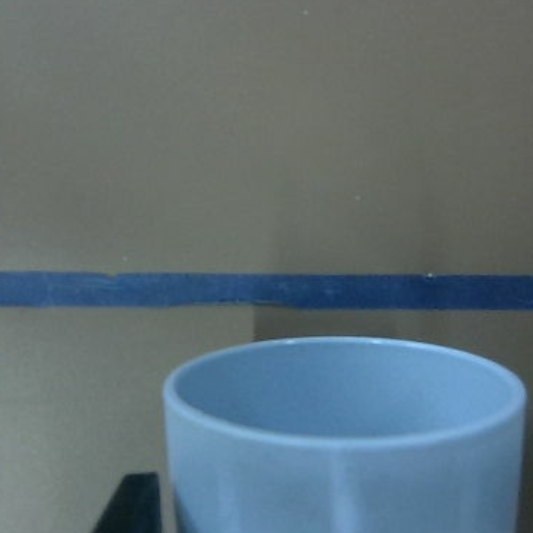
Vertical fingertip aim correction toward the cup at (340, 460) (wrist cam) - up
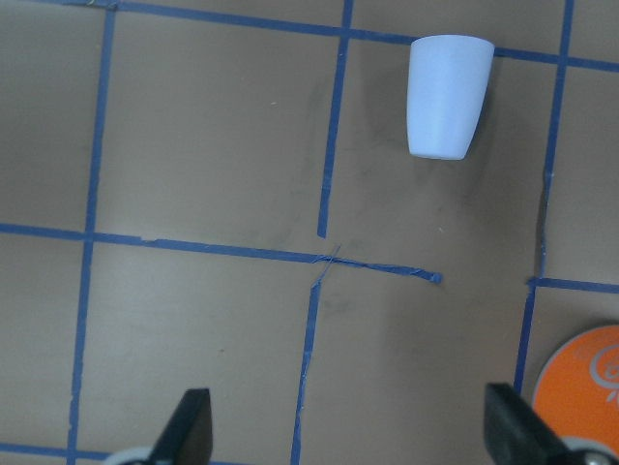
Vertical fingertip aim correction toward the cup at (450, 65) (wrist cam) - up
